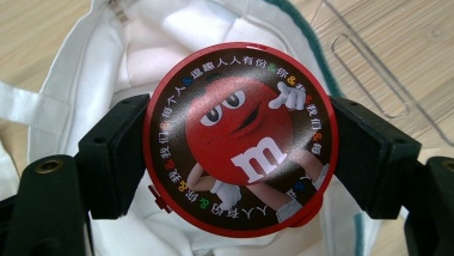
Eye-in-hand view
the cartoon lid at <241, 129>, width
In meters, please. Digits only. 0.066
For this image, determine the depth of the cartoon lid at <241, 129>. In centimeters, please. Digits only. 8.8
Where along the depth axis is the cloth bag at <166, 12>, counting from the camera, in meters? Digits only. 0.253
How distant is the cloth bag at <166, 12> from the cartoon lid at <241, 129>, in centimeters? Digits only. 20.4
